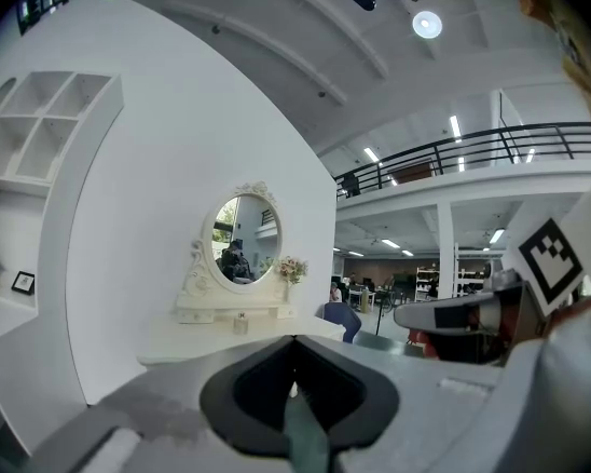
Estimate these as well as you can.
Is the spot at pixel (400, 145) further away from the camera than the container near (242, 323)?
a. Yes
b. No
a
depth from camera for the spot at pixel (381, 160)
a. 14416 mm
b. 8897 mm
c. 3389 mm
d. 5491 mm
c
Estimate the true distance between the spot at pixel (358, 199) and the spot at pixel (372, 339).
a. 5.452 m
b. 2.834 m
b
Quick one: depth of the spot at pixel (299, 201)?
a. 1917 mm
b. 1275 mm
b
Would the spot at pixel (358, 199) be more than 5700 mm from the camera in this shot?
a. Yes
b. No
b
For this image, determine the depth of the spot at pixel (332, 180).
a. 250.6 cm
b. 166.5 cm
b
